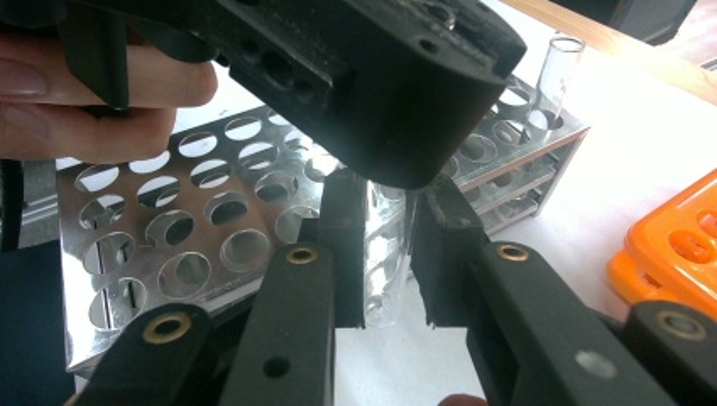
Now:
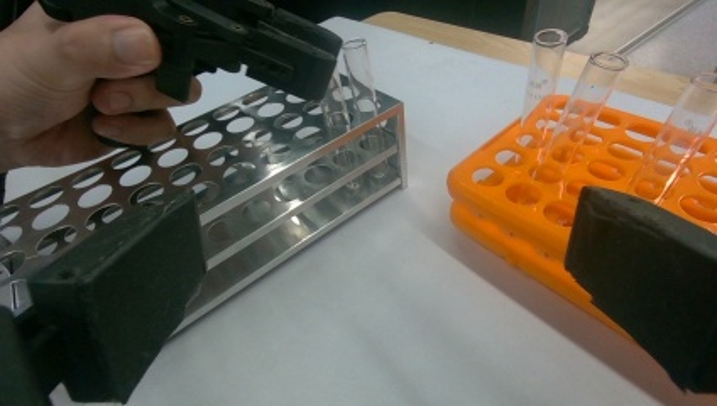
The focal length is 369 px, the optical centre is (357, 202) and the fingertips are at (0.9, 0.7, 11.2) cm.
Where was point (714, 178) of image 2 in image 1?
out of view
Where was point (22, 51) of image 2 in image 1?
out of view
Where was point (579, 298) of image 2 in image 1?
out of view
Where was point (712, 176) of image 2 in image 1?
out of view
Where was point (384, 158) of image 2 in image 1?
[538, 183]
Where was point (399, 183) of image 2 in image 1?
[535, 210]
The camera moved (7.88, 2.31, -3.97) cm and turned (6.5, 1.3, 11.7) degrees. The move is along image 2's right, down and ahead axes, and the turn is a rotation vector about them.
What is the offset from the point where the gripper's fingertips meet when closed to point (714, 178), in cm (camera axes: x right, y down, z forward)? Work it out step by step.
Match in image 1: out of view, so can't triangulate
Depth by eye ≈ 19.2 cm
Right of the camera = (x − centre x) × depth ÷ focal length = (714 − 357) × 19.2 ÷ 369 = 18.6 cm
Down from the camera = (y − centre y) × depth ÷ focal length = (178 − 202) × 19.2 ÷ 369 = -1.2 cm
From the fingertips = (right, down, depth) − fingertips = (18.6, -1.2, 19.2) − (0.9, 0.7, 11.2) = (17.7, -1.9, 8.0) cm
Between the fingers? no
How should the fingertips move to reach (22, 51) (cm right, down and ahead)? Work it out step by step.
Match in image 1: out of view, so can't triangulate
Depth by eye ≈ 15.0 cm
Right of the camera = (x − centre x) × depth ÷ focal length = (22 − 357) × 15.0 ÷ 369 = -13.6 cm
Down from the camera = (y − centre y) × depth ÷ focal length = (51 − 202) × 15.0 ÷ 369 = -6.1 cm
From the fingertips = (right, down, depth) − fingertips = (-13.6, -6.1, 15.0) − (0.9, 0.7, 11.2) = (-14.5, -6.8, 3.8) cm
Between the fingers? no
